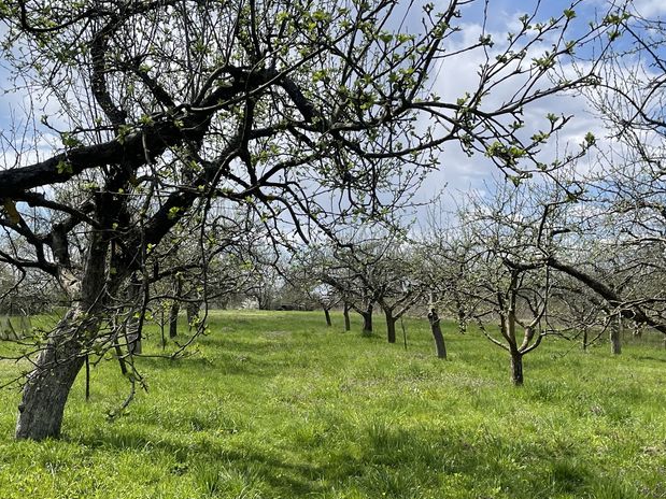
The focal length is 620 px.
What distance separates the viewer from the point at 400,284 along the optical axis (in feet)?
122

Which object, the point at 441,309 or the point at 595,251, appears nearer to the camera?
the point at 595,251

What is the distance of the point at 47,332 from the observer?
484cm

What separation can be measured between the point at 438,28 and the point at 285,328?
3698cm

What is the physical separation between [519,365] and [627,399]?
2724 mm

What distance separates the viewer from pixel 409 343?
3124 cm

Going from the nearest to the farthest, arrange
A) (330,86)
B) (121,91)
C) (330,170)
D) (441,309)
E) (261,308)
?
(330,86)
(330,170)
(121,91)
(441,309)
(261,308)

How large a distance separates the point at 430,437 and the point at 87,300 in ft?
21.0

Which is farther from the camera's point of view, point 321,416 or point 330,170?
point 321,416

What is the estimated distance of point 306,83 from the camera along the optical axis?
563cm

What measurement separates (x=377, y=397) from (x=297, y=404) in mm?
1986

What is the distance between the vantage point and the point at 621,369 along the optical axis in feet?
75.8

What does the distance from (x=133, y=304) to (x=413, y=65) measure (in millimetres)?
2548

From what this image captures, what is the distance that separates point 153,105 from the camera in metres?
7.61

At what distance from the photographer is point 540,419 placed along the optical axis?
1291cm

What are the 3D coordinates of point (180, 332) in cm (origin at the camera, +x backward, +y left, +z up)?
(-3221, 816, -444)

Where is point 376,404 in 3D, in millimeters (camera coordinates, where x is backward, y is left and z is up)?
(-14027, -945, -3520)

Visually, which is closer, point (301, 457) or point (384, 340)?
point (301, 457)

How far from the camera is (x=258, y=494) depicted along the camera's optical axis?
7865 mm

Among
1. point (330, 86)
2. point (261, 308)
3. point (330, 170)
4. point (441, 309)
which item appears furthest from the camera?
point (261, 308)

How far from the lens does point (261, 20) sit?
5826 mm

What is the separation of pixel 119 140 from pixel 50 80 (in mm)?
3821

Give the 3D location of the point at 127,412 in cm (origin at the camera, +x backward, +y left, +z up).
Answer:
(-1168, 401, -318)
